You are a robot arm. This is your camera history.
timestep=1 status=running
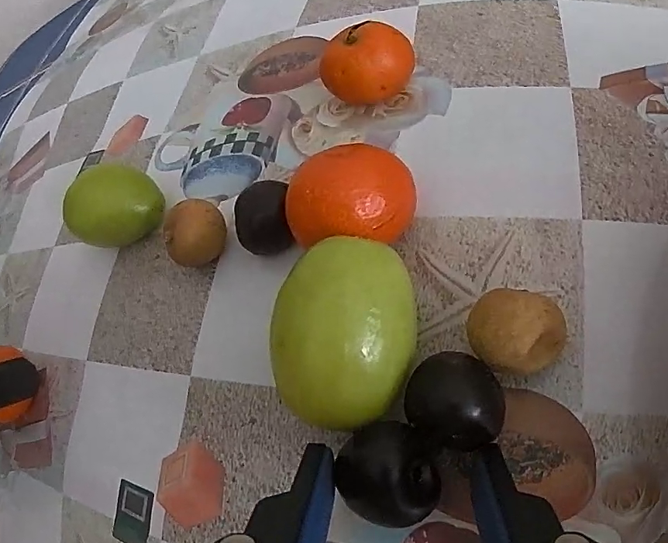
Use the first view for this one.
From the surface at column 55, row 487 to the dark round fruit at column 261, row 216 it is 6.0 inches.
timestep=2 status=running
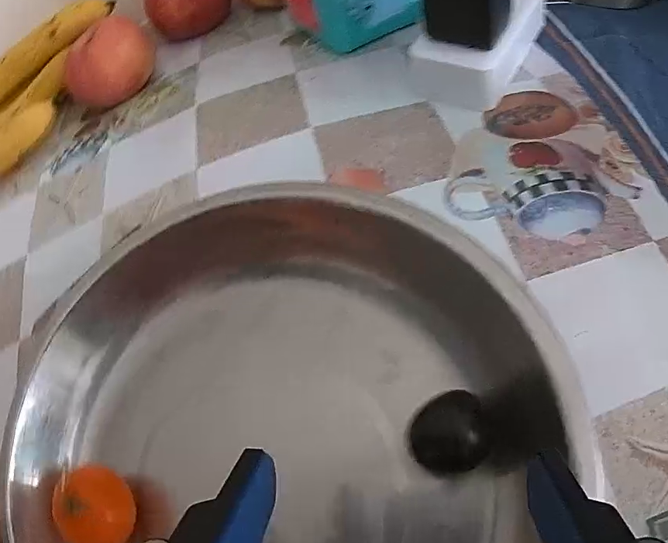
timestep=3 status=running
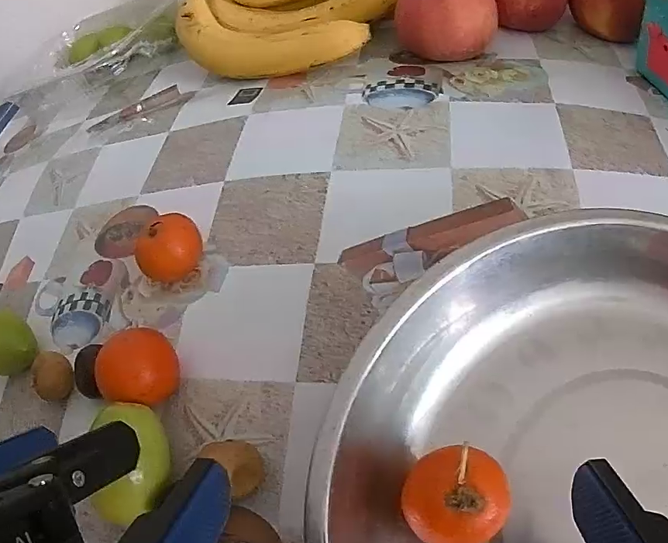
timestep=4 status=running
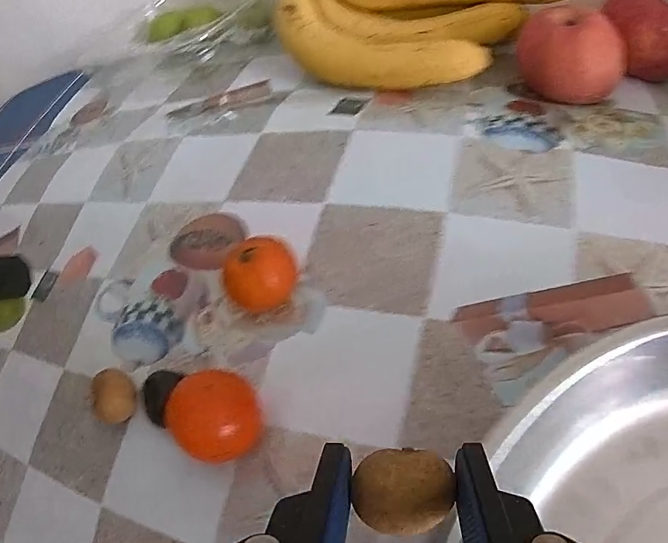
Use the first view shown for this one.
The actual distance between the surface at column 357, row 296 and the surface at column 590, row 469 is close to 3.1 inches.
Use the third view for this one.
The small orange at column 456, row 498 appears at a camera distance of 5.1 inches.
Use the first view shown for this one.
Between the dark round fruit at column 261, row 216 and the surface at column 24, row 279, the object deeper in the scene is the surface at column 24, row 279.
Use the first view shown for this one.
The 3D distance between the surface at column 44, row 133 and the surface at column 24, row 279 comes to 5.4 inches.
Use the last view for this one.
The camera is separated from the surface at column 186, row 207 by 11.5 inches.
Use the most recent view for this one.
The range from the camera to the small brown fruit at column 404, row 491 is 4.1 inches.
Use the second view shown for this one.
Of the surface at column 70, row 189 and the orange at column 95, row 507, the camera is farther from the surface at column 70, row 189.
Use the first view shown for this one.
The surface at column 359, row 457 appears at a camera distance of 4.3 inches.
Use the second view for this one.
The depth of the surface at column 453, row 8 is 8.0 inches.
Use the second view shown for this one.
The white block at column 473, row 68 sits 8.6 inches from the camera.
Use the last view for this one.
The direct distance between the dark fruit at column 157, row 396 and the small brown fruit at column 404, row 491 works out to 5.4 inches.
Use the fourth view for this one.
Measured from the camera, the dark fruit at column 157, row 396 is 7.8 inches away.
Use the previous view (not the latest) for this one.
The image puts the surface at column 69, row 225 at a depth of 12.1 inches.
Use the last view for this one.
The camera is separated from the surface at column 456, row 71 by 11.3 inches.
